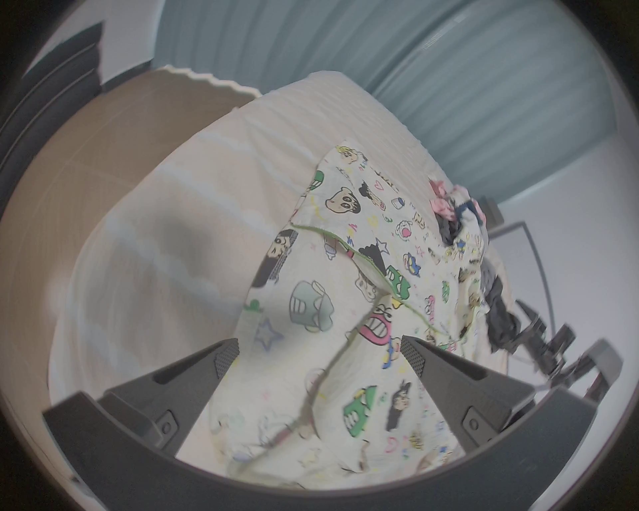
Please estimate how far the point at (334, 201) lies from the point at (337, 258). (Unit: cm)
~6.6 centimetres

The point at (241, 339) or the point at (337, 258): which one is farther away from the camera?
The point at (337, 258)

Work out how far the point at (440, 223) is from the camera's viewpoint. (Unit: cm)
~44.1 centimetres

From the camera, how far is the point at (334, 201)? (Unit: cm)
~19.5 centimetres

Does the camera see the point at (354, 223) from a shorter distance than the point at (210, 244)? True or false?
False

How far away from the viewer does the point at (278, 267) sit? (Unit: cm)
~14.8 centimetres

What's the length of the vector from the point at (354, 223) to the point at (440, 223)? (Unit: cm)
~41.5 centimetres

